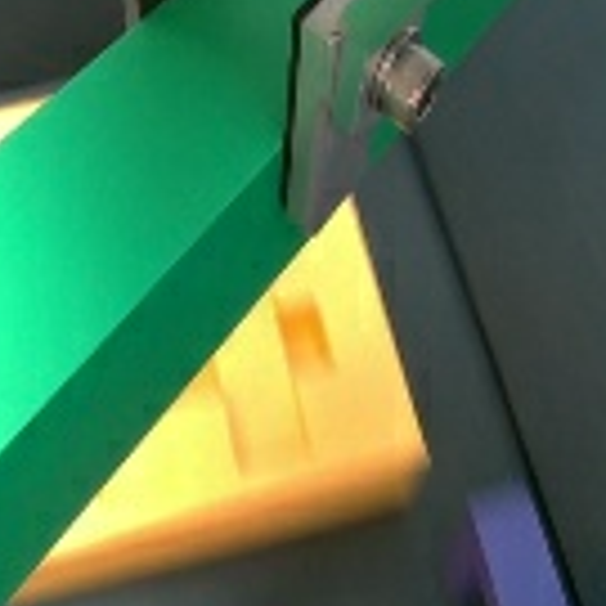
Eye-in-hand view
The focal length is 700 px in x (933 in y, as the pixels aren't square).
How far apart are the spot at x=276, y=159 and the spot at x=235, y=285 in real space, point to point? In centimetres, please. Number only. 2.2
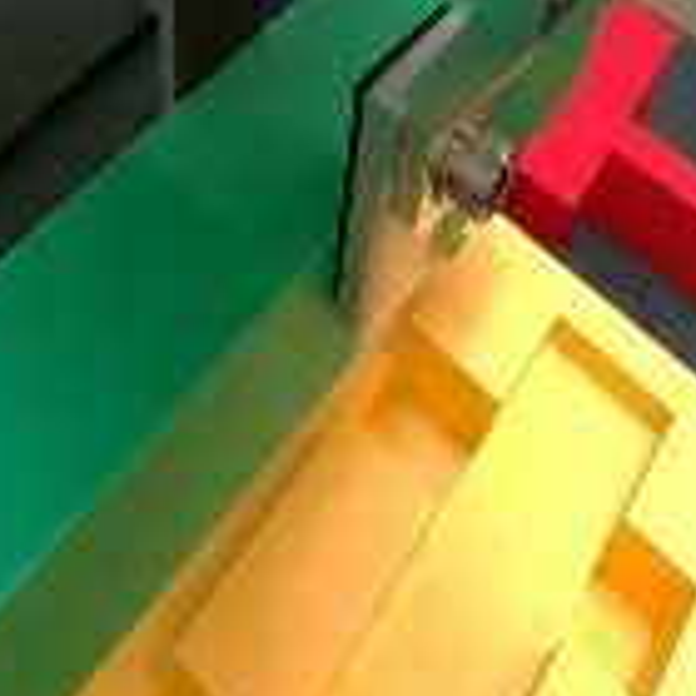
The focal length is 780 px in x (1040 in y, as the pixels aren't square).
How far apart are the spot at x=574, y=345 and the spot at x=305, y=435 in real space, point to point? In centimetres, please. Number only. 8.8
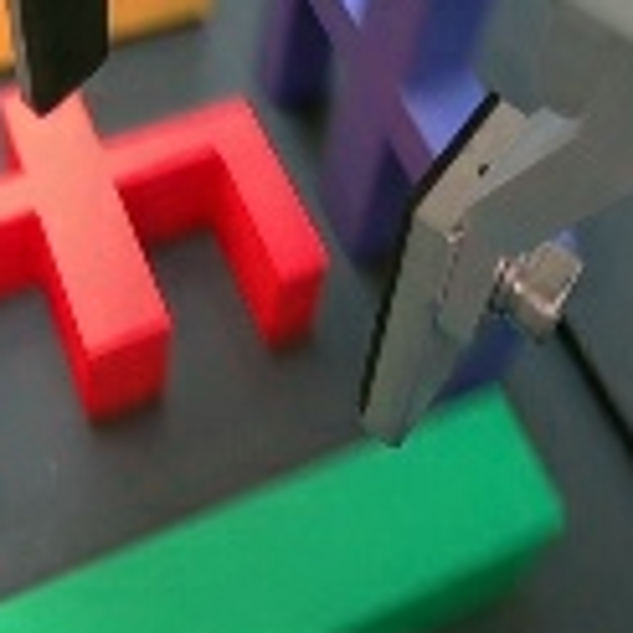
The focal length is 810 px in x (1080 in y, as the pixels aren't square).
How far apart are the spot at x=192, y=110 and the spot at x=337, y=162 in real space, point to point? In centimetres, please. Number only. 7.3
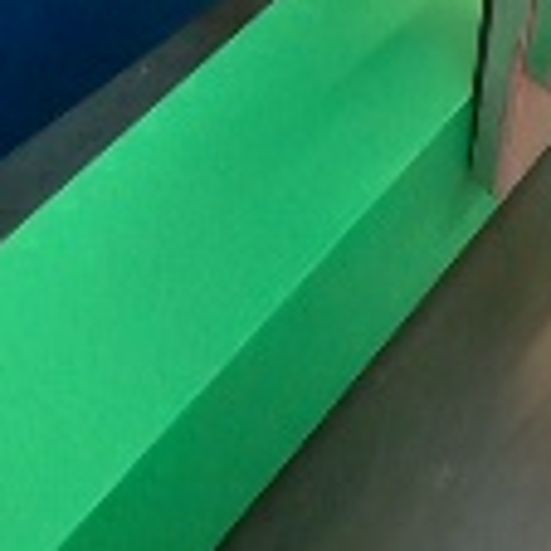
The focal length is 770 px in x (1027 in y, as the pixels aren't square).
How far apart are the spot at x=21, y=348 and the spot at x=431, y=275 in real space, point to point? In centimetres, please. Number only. 7.5
